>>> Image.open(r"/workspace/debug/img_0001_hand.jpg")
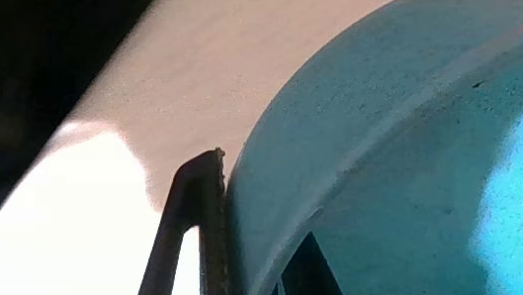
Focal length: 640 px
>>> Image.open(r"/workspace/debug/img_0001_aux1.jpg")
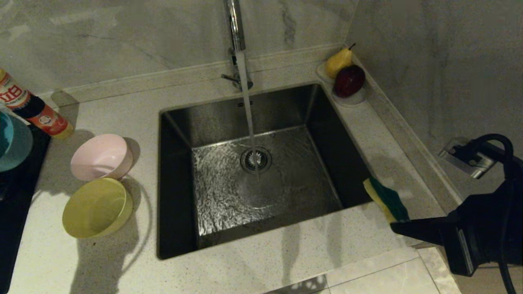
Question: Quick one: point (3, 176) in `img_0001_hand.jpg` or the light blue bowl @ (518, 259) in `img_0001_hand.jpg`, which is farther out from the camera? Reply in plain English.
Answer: Between the light blue bowl @ (518, 259) in `img_0001_hand.jpg` and point (3, 176) in `img_0001_hand.jpg`, the greater distance from the camera belongs to point (3, 176) in `img_0001_hand.jpg`.

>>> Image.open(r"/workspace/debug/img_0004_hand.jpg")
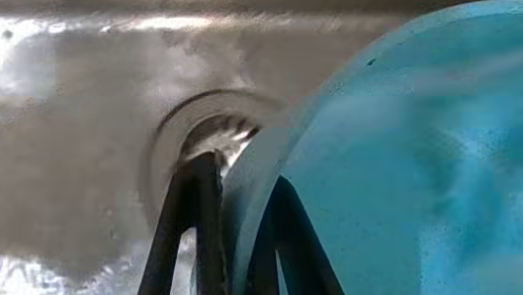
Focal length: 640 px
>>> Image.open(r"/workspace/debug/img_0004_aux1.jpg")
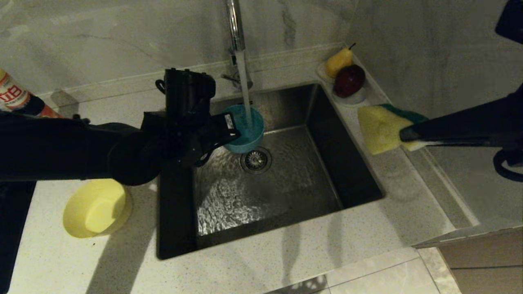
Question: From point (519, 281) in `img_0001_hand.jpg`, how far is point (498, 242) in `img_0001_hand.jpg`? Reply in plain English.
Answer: A straight line from point (519, 281) in `img_0001_hand.jpg` to point (498, 242) in `img_0001_hand.jpg` would be 0.5 inches long.

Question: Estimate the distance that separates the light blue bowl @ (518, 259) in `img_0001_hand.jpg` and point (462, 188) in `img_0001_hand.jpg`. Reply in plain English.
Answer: The light blue bowl @ (518, 259) in `img_0001_hand.jpg` and point (462, 188) in `img_0001_hand.jpg` are 1.0 inches apart.

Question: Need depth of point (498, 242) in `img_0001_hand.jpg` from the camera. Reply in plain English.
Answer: The distance from the camera to point (498, 242) in `img_0001_hand.jpg` is 6.7 inches.

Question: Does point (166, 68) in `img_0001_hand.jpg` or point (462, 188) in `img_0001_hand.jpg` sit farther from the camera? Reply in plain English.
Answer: Given point (166, 68) in `img_0001_hand.jpg` and point (462, 188) in `img_0001_hand.jpg`, the farther one from the lens is point (166, 68) in `img_0001_hand.jpg`.

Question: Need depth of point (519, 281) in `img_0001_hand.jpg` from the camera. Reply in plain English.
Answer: Measured from the camera, point (519, 281) in `img_0001_hand.jpg` is 6.8 inches away.

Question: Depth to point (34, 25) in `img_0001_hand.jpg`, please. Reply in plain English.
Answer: By my estimate, point (34, 25) in `img_0001_hand.jpg` is 10.2 inches from the camera.

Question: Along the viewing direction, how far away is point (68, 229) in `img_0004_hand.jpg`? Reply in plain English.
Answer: The z-distance from the camera to point (68, 229) in `img_0004_hand.jpg` is 15.0 inches.

